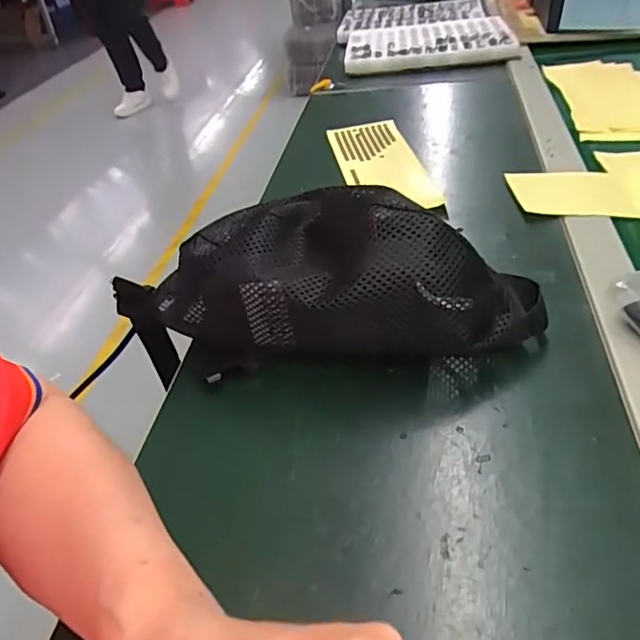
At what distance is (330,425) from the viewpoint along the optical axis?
359mm

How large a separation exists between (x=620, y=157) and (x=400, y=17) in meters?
0.612

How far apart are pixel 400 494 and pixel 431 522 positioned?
23 mm

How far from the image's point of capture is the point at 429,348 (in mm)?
367

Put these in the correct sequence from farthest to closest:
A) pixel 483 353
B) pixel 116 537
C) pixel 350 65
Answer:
pixel 350 65
pixel 483 353
pixel 116 537

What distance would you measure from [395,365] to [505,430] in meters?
0.084

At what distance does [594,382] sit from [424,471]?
0.134 metres

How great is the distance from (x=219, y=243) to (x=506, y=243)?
9.87 inches

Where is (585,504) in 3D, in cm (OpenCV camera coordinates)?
(14.4, 10.0, 30.2)

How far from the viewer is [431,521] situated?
298 mm

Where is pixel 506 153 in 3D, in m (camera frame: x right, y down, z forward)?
(0.236, -0.210, 0.706)

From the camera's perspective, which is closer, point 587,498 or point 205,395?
point 587,498

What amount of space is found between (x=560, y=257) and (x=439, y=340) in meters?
0.172

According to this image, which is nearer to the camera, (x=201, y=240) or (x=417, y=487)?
(x=417, y=487)

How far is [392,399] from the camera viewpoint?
1.231 feet

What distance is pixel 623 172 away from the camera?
22.65 inches

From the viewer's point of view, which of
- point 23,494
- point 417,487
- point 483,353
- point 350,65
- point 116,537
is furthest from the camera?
point 350,65

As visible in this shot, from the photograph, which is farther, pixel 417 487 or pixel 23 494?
pixel 417 487

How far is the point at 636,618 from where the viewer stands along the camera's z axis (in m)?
0.255

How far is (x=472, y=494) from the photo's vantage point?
1.010 ft

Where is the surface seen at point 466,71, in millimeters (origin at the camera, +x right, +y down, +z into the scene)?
(223, -380, 853)

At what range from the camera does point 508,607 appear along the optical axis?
26.1cm

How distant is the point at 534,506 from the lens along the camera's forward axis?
0.302 metres
